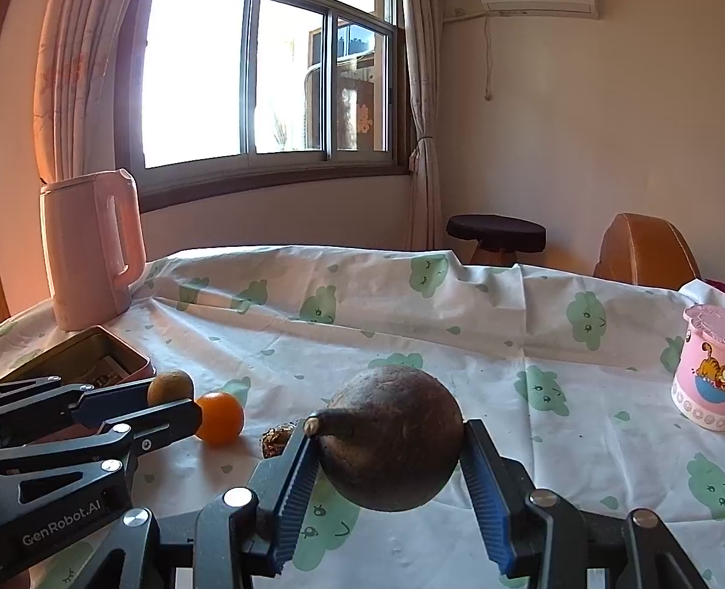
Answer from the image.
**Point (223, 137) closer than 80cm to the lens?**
no

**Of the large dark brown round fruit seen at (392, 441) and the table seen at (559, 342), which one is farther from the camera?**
table

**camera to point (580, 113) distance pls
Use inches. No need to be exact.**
69

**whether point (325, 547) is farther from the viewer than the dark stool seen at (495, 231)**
no

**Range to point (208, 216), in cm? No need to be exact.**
130

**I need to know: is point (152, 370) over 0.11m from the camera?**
yes

